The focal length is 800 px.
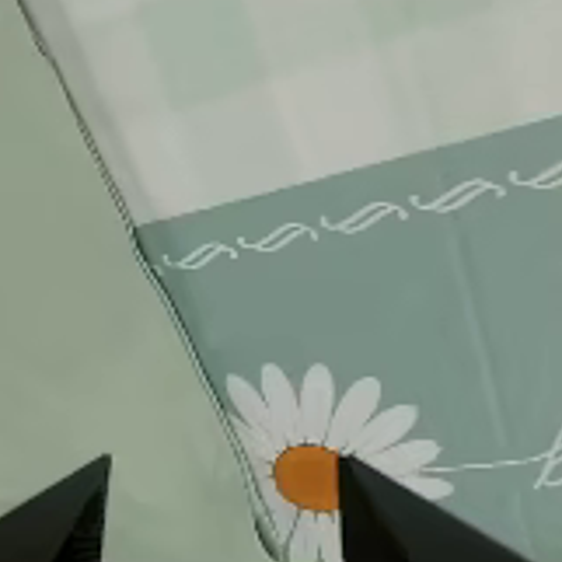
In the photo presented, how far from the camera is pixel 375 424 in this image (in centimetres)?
35.3

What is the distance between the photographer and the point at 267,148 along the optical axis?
0.313 metres

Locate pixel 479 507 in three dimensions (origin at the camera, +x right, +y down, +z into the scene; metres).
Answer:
(0.088, 0.101, 0.358)

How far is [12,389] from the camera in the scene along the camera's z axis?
1.288ft

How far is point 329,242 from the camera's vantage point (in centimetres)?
32.3

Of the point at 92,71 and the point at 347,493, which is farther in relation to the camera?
the point at 92,71

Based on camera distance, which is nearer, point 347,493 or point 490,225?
point 347,493

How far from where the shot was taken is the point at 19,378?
0.389m

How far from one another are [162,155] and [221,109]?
3.2 cm

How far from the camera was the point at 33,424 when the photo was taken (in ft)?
1.309

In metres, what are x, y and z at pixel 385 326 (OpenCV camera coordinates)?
(0.043, 0.019, 0.333)

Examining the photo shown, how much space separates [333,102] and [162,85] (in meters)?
0.067

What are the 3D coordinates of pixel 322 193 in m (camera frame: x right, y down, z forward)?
(0.016, -0.034, 0.316)

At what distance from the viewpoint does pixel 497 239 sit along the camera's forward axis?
0.309m

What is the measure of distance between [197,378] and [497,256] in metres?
0.142

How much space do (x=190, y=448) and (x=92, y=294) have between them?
89 mm

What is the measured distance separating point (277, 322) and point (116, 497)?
14.1 centimetres

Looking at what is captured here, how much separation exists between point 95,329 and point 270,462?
0.103m

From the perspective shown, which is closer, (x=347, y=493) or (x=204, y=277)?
(x=347, y=493)

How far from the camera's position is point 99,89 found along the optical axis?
0.317m

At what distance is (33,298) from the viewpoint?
0.367 metres
